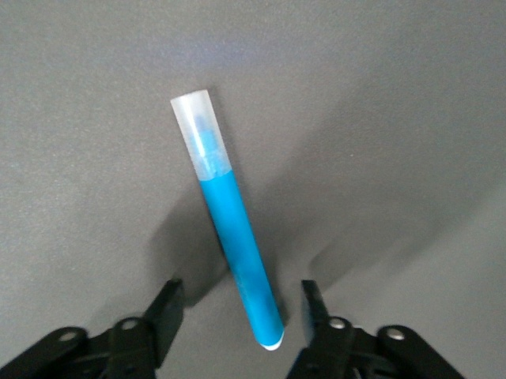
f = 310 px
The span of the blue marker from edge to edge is 1.5 centimetres.
